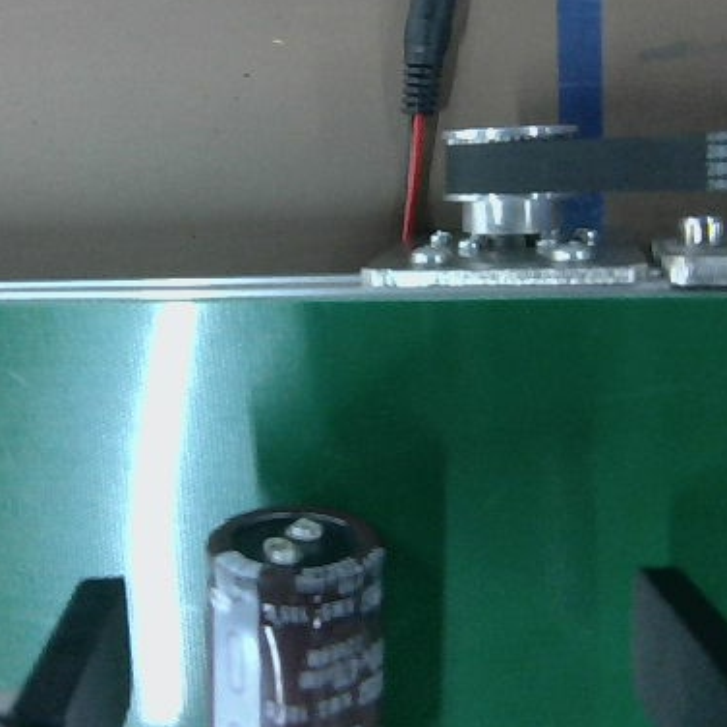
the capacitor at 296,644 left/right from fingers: Left 14mm.
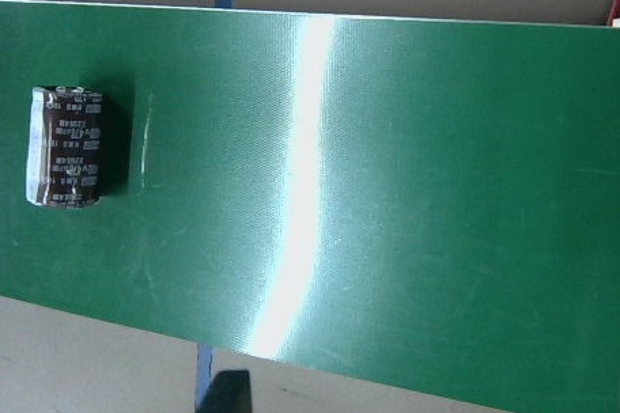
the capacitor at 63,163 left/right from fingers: Left 154mm.
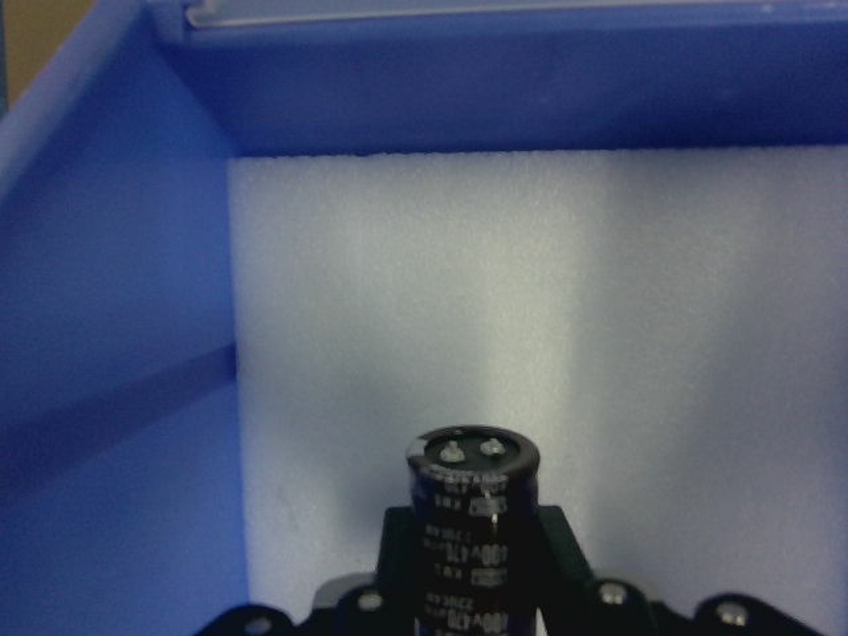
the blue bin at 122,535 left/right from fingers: Left 83mm.
